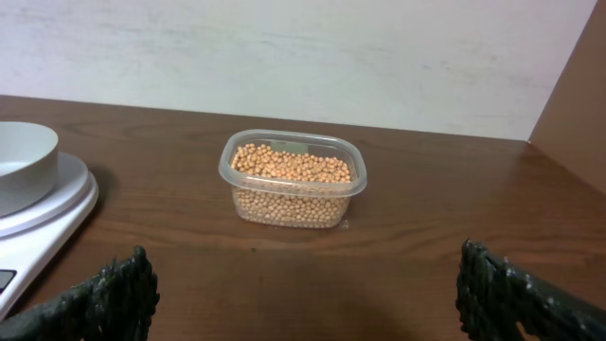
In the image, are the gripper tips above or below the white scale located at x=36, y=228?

Below

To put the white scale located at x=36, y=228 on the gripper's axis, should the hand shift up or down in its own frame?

Down

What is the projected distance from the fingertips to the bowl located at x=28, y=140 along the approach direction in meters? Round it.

0.22 meters

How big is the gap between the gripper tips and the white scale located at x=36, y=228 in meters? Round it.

0.30 meters

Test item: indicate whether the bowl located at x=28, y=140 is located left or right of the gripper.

Left

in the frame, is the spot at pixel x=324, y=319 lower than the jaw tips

Yes

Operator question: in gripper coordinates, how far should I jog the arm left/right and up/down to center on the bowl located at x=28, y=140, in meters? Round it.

Left by 0.28 meters and down by 0.03 meters

